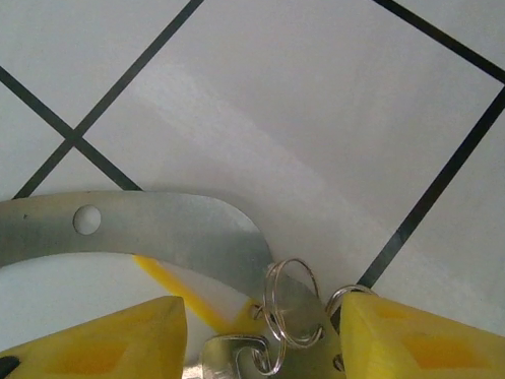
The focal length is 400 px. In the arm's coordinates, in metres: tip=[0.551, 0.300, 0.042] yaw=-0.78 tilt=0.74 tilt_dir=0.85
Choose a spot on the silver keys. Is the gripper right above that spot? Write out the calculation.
Silver keys: pixel (229, 367)
Where the gripper would land: (266, 309)
Offset right in the picture ≈ -0.011 m
Offset up in the picture ≈ -0.015 m
Picture right, in the arm's axes = (cos(yaw), sin(yaw)) = (cos(-0.78), sin(-0.78)) = (0.711, -0.703)
Picture up, in the arm's axes = (-sin(yaw), cos(yaw)) = (0.703, 0.711)
Move = offset right × picture right + offset up × picture up = -0.011 × (0.711, -0.703) + (-0.015) × (0.703, 0.711) = (-0.018, -0.003) m
Goal = tip + move = (0.551, 0.300) + (-0.018, -0.003) = (0.533, 0.297) m
Distance to move = √((-0.018)² + (-0.003)²) = 0.018 m
Lined up (within 0.02 m)? 0.018 < 0.02, so yes
